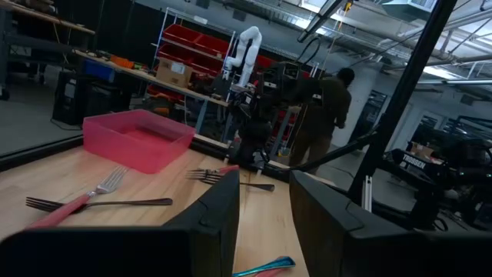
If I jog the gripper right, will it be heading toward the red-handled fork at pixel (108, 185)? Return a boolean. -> false
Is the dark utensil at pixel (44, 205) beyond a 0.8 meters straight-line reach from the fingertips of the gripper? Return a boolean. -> false
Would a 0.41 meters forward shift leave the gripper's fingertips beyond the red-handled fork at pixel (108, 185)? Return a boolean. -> true
